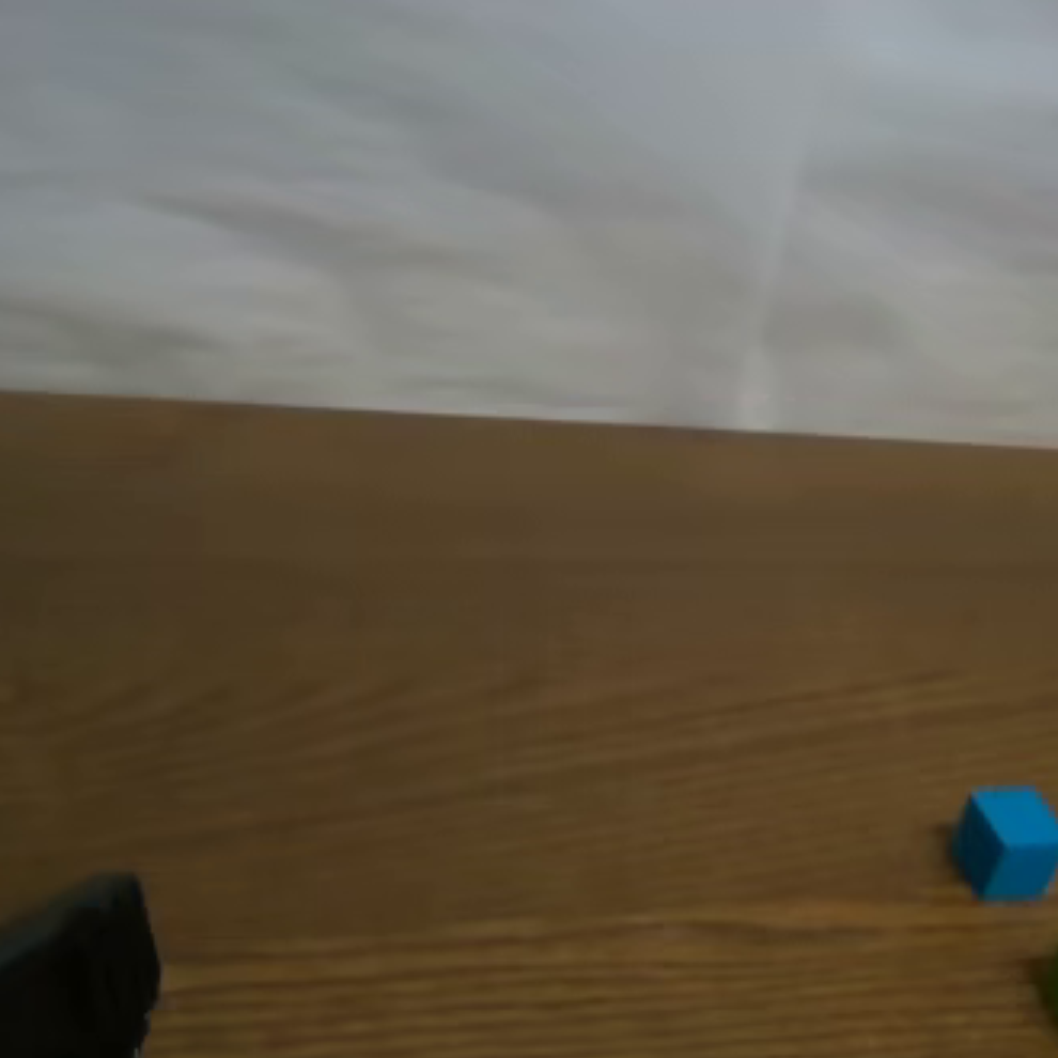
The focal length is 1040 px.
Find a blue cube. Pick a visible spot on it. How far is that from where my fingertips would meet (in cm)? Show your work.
Where the fingertips would meet: at (643, 948), depth ≈ 9.6 cm
Blue cube: at (1008, 844), depth ≈ 34.8 cm
Forward = object depth - fingertip depth = 34.8 - 9.6 = 25.2 cm
Right of the fingertips ≈ 12.3 cm
Down from the fingertips ≈ 5.9 cm
Straight-line distance = √(forward² + right² + down²) = √(25.2² + 12.3² + 5.9²) = 28.7 cm
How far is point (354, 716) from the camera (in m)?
0.390
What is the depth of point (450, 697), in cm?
40.8
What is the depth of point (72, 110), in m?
0.504
